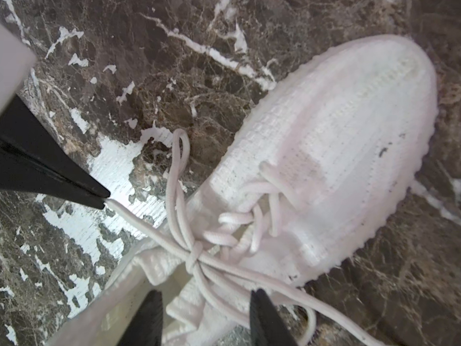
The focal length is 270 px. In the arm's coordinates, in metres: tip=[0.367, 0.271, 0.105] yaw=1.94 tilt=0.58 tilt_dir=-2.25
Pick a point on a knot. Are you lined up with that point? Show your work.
Knot: at (197, 248)
Going straight down, the gripper lands at: (225, 270)
Gap right in the picture ≈ -0.013 m
Gap up in the picture ≈ 0.008 m
Picture right, in the arm's axes = (cos(yaw), sin(yaw)) = (cos(1.94), sin(1.94)) = (-0.361, 0.933)
Picture up, in the arm's axes = (-sin(yaw), cos(yaw)) = (-0.933, -0.361)
Move = gap right * picture right + gap up * picture up = -0.013 * (-0.361, 0.933) + 0.008 * (-0.933, -0.361) = (-0.003, -0.015) m
New position = tip + move = (0.367, 0.271) + (-0.003, -0.015) = (0.364, 0.256) m
Length of the move = sqrt((-0.003)^2 + (-0.015)^2) = 0.015 m
Lined up (within 0.02 m)? 0.015 < 0.02, so yes
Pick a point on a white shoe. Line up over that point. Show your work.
White shoe: at (308, 182)
Going straight down, the gripper lands at: (225, 270)
Gap right in the picture ≈ 0.039 m
Gap up in the picture ≈ 0.036 m
Picture right, in the arm's axes = (cos(yaw), sin(yaw)) = (cos(1.94), sin(1.94)) = (-0.361, 0.933)
Picture up, in the arm's axes = (-sin(yaw), cos(yaw)) = (-0.933, -0.361)
Move = gap right * picture right + gap up * picture up = 0.039 * (-0.361, 0.933) + 0.036 * (-0.933, -0.361) = (-0.048, 0.023) m
New position = tip + move = (0.367, 0.271) + (-0.048, 0.023) = (0.319, 0.294) m
Length of the move = sqrt((-0.048)^2 + 0.023^2) = 0.053 m
Lined up before moving (within 0.02 m)? 0.053 >= 0.02, so no
